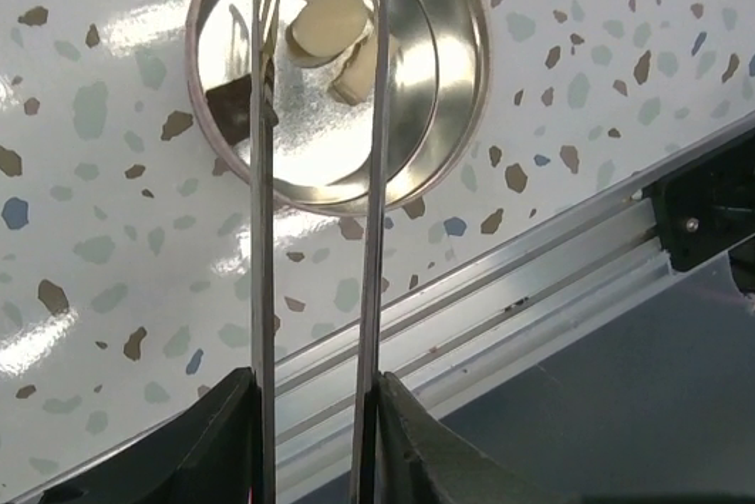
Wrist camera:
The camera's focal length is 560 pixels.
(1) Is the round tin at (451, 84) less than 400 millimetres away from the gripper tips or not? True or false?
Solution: true
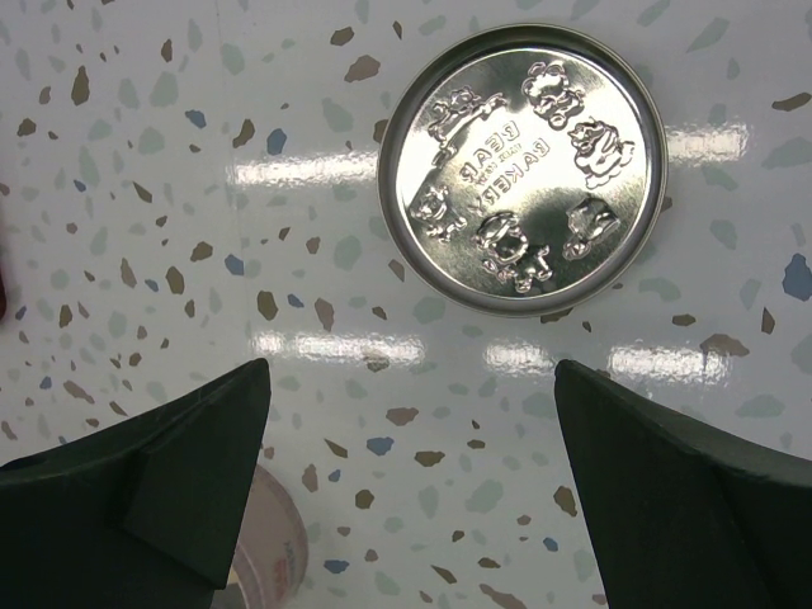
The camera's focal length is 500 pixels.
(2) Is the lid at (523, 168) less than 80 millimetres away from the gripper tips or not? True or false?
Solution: false
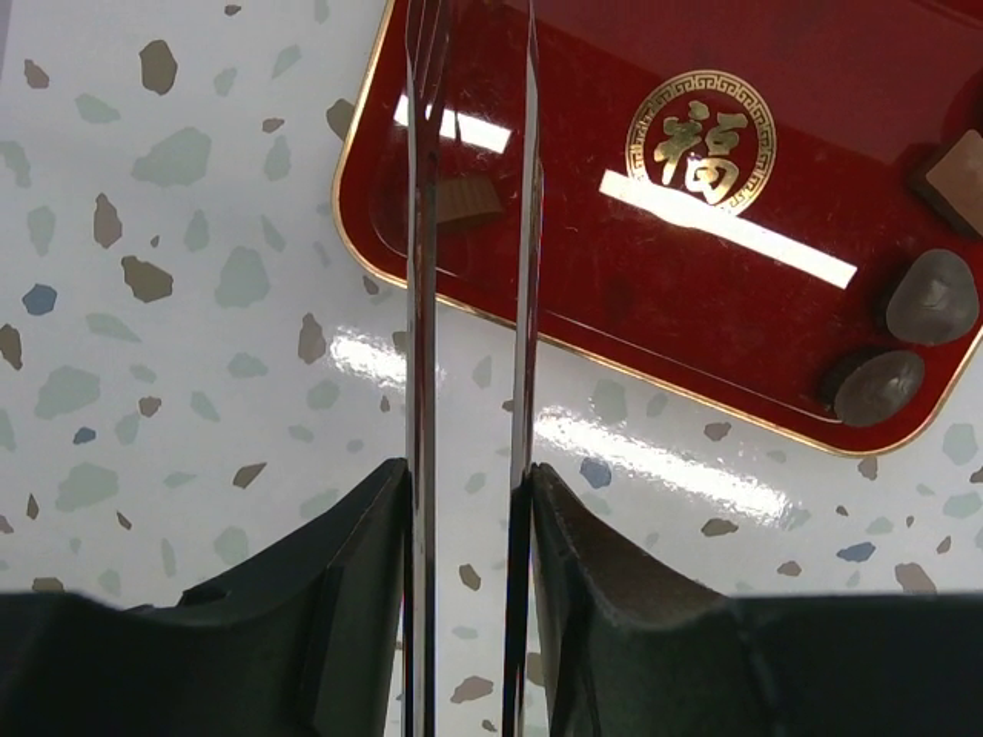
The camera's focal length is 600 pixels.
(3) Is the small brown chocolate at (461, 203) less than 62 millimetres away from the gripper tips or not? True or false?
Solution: false
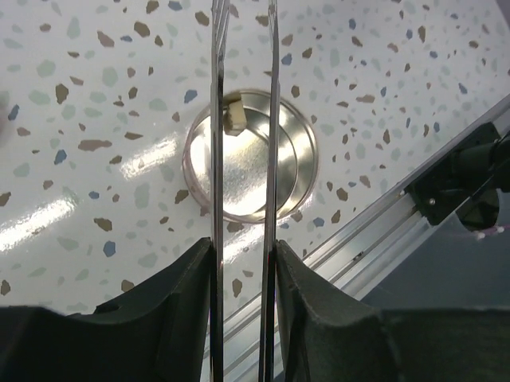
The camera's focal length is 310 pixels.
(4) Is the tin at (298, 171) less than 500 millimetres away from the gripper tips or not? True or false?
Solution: true
